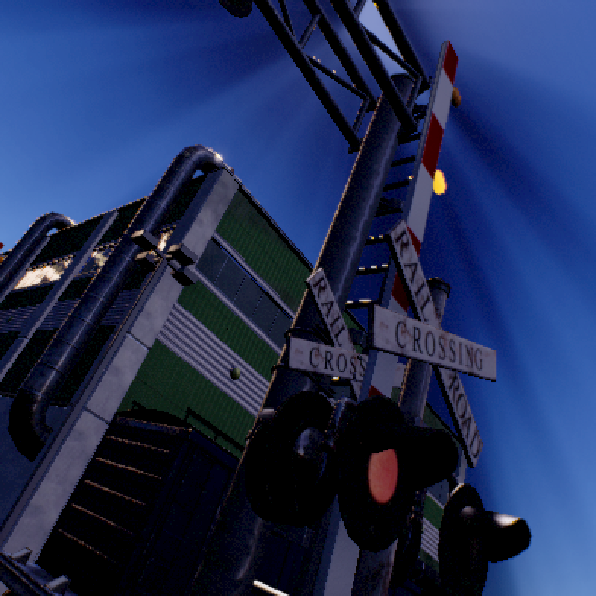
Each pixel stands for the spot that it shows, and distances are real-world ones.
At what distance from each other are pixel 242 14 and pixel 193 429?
7673 millimetres

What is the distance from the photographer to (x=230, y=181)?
18.3m

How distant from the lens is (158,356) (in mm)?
15499

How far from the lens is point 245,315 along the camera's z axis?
18.7 m

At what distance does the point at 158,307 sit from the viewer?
1537cm

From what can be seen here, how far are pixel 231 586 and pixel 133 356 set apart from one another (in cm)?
1179

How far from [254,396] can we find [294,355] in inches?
611

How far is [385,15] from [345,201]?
2.46 meters

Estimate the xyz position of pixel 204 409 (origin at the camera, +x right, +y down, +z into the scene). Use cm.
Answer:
(-328, 384, 1683)

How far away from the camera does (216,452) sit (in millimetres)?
10452

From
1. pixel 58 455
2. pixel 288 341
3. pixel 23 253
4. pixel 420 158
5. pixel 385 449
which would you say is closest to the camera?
pixel 385 449

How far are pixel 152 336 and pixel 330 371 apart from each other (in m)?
12.1

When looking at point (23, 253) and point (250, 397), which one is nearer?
point (250, 397)

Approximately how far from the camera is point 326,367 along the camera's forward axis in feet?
13.2

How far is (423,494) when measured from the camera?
3.76 m

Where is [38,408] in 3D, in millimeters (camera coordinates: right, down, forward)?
(-7259, 3085, 13073)

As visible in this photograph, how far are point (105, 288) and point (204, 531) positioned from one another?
26.7ft

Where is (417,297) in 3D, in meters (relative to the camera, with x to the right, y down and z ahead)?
(0.80, -0.01, 3.48)

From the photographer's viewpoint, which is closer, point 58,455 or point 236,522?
point 236,522

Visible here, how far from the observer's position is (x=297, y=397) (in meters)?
2.97

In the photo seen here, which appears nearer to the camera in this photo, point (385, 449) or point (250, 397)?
point (385, 449)

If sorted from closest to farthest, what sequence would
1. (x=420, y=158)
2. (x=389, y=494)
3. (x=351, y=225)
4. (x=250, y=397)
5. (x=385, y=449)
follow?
(x=385, y=449), (x=389, y=494), (x=420, y=158), (x=351, y=225), (x=250, y=397)

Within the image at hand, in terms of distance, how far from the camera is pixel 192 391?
649 inches
